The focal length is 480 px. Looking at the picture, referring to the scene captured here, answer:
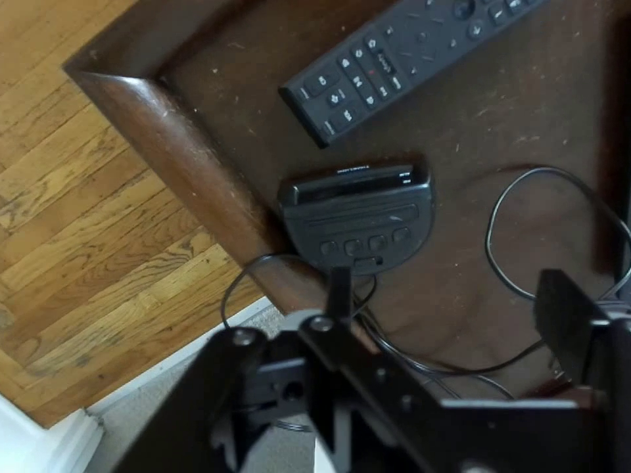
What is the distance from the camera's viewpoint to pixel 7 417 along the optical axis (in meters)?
1.294

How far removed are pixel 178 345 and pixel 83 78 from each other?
41.26 inches

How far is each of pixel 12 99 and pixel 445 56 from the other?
987 millimetres

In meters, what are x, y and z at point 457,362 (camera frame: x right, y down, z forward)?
(0.117, 0.104, 0.387)

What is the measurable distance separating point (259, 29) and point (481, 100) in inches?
5.54

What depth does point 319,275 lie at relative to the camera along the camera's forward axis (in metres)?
0.337

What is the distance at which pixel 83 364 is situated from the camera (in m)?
1.265

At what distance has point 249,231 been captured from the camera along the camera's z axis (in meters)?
0.313

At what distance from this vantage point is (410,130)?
0.304 metres

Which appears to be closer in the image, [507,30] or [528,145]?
[507,30]

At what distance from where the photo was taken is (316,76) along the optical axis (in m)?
0.277

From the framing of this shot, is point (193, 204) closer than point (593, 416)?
No

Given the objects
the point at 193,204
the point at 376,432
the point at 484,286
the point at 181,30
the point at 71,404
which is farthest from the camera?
the point at 71,404

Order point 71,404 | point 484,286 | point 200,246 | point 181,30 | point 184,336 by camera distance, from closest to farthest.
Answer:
point 181,30, point 484,286, point 200,246, point 184,336, point 71,404

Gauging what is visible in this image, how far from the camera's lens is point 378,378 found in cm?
9.2

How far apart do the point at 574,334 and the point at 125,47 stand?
263 mm

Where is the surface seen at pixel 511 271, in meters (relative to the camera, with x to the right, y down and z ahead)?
(0.145, 0.026, 0.347)

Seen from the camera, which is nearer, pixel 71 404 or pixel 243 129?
pixel 243 129

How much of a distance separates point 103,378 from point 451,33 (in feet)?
4.227

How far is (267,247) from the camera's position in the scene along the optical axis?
0.320 metres

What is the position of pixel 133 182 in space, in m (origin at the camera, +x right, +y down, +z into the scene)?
(-0.379, -0.114, 1.046)

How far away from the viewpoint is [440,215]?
0.329 m

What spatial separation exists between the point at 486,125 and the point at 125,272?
39.88 inches
